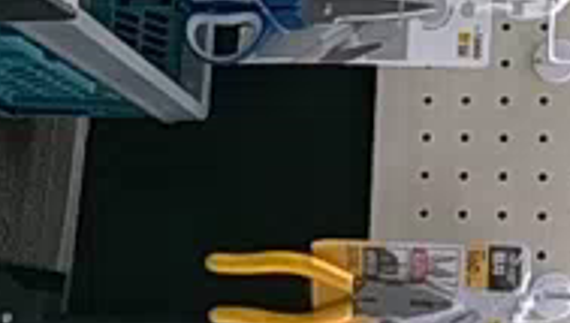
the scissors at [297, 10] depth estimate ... 45.1 centimetres.
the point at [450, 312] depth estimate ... 38.0 centimetres.
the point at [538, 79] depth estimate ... 47.8 centimetres.
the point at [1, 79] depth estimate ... 46.2 centimetres.
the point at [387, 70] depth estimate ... 51.0 centimetres.
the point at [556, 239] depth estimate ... 44.9 centimetres.
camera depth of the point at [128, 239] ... 57.3 centimetres.
